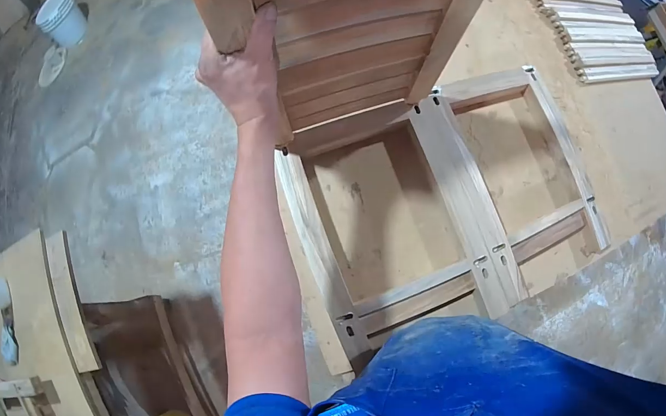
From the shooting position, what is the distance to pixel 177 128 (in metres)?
1.545

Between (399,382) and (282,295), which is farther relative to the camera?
(282,295)

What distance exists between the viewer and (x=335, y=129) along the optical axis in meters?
0.604

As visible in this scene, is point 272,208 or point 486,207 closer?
point 272,208

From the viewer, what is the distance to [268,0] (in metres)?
0.260

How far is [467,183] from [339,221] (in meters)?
0.244

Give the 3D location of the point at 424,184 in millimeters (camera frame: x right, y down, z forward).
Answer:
(174, -45, 626)

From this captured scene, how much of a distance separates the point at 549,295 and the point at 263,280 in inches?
60.40

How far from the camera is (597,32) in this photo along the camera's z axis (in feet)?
2.069

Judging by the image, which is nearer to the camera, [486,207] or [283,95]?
[283,95]

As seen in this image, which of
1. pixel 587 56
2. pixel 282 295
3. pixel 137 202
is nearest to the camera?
pixel 282 295

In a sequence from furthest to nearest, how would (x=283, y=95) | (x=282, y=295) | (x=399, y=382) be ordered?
(x=283, y=95)
(x=282, y=295)
(x=399, y=382)

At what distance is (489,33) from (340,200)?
21.73 inches

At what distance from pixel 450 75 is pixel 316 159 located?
0.347 metres

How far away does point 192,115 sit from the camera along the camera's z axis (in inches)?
62.12

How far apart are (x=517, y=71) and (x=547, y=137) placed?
166 mm

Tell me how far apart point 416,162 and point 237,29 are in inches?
17.68

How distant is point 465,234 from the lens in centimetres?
55.8

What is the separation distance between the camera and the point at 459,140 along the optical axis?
1.926 ft

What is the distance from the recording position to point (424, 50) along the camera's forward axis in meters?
0.430

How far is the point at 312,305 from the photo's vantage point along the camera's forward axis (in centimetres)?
59.7

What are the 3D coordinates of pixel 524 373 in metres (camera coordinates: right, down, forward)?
(0.175, 0.166, 0.256)

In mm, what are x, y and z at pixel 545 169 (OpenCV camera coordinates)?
(459, -80, 620)
